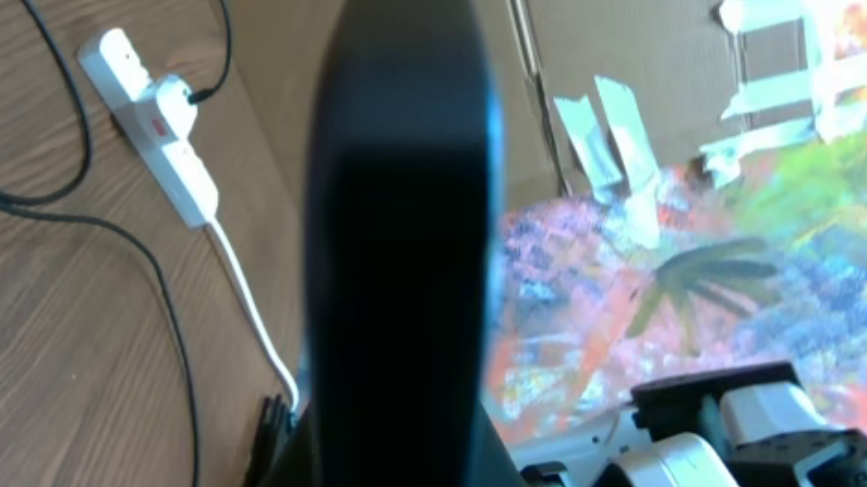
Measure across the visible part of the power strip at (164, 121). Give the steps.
True size: about 20.1 cm
Edges: (105, 32), (217, 200)
Apparent size = sqrt((217 - 105)^2 + (200 - 32)^2) = 202 px
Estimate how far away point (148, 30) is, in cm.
66.8
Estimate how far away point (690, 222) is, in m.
1.054
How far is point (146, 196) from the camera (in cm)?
55.7
